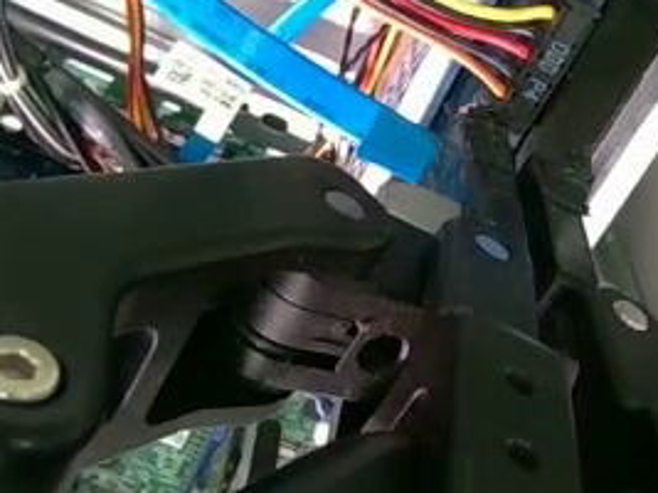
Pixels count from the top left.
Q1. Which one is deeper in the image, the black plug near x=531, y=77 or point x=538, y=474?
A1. black plug near x=531, y=77

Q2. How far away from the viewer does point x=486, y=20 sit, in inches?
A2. 6.2

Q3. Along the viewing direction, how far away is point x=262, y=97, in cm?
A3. 28.4

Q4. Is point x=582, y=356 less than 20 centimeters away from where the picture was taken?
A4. yes

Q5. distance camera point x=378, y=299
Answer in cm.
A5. 11.0

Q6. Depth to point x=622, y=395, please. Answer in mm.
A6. 104

